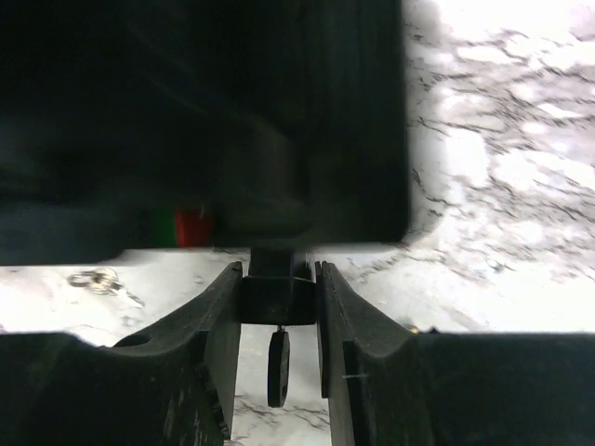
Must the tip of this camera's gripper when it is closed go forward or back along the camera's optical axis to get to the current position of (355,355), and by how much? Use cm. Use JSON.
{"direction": "back", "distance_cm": 8.1}

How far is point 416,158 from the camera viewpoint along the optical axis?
0.190 m

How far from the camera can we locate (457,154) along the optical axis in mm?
187

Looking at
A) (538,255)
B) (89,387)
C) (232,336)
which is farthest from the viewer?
(538,255)

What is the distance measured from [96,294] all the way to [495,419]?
0.726 ft

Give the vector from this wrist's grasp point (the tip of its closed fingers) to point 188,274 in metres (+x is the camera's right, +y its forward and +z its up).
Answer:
(-0.056, 0.050, -0.007)

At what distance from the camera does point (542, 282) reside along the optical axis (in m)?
0.175

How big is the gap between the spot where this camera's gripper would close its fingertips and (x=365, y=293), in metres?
0.056

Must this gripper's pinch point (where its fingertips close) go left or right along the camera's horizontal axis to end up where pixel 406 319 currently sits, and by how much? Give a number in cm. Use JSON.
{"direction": "right", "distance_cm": 5.9}

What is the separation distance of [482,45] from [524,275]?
0.122 m

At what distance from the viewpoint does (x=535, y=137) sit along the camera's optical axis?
18.3 centimetres

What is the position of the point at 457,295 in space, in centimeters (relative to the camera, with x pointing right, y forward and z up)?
(7.8, 18.0, -3.4)

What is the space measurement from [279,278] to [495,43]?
0.172 m

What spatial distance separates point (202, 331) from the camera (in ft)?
0.274

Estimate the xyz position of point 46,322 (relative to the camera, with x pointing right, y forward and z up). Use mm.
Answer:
(-146, 208, -56)

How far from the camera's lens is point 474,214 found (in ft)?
0.600

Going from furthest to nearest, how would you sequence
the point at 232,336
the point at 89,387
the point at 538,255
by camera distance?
the point at 538,255 → the point at 232,336 → the point at 89,387

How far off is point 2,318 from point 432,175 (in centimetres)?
25.8

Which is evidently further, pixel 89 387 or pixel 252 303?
pixel 252 303

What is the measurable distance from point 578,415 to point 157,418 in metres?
0.059

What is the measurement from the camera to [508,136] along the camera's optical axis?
7.28 inches

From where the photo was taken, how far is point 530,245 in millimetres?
178

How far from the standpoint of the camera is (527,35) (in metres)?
0.189

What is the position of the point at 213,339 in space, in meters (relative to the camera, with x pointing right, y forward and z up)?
(-0.022, 0.090, -0.028)

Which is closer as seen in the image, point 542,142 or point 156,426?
point 156,426

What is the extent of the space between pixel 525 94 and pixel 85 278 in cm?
26.0
